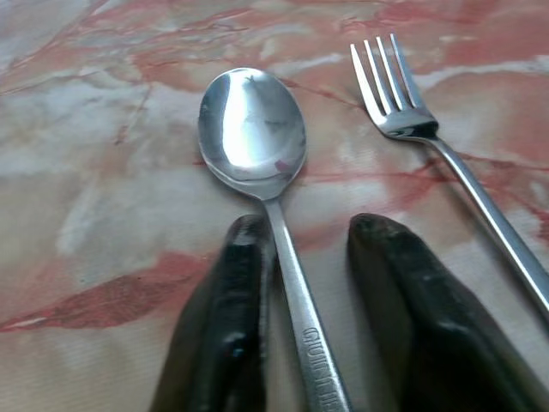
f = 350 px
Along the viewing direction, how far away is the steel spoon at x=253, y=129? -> 12.4 cm.
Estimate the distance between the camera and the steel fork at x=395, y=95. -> Around 14.2 cm.
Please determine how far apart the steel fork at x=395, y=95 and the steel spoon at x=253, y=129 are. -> About 6.3 cm, straight-line.
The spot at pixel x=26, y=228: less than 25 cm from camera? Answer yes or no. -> Yes
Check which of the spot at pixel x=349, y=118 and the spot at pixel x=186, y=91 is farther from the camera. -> My answer is the spot at pixel x=186, y=91.
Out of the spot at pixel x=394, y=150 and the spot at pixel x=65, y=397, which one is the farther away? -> The spot at pixel x=394, y=150, I'd say.
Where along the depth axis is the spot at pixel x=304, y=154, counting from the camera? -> About 12.6 cm from the camera.
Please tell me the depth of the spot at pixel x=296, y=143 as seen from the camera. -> Estimated at 12.5 cm.
